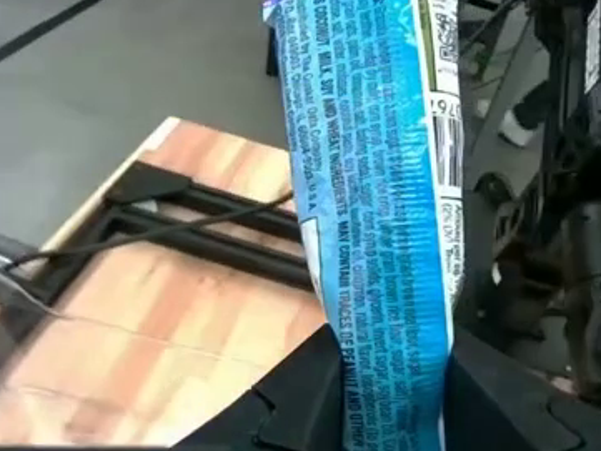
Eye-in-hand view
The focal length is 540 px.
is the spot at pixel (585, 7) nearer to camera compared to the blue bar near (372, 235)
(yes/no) no
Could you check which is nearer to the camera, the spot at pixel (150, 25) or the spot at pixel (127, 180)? The spot at pixel (127, 180).
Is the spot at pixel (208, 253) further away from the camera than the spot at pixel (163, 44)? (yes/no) no
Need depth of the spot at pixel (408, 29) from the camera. About 3 inches.
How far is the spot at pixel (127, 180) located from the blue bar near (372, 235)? I'd say 19 inches.
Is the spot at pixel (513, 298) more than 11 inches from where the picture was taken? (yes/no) yes
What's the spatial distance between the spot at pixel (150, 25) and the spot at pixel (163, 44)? Roughly 7 inches.
